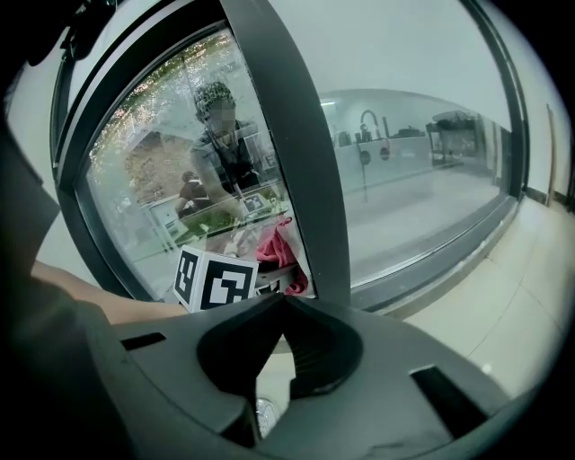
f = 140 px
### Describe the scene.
A gripper is in front of dark-framed glass panels, with a pink cloth against the left one. A person is reflected in the left panel, and a tap and counter show through the right one. Black and white square markers are visible near the gripper.

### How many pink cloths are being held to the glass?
One

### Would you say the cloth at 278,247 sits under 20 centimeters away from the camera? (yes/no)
no

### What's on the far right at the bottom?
It's a pale tiled floor.

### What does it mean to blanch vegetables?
Boil briefly, then cool in ice water

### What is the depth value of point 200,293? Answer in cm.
The camera is 11.0 centimeters from point 200,293.

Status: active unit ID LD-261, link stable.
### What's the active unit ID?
LD-261

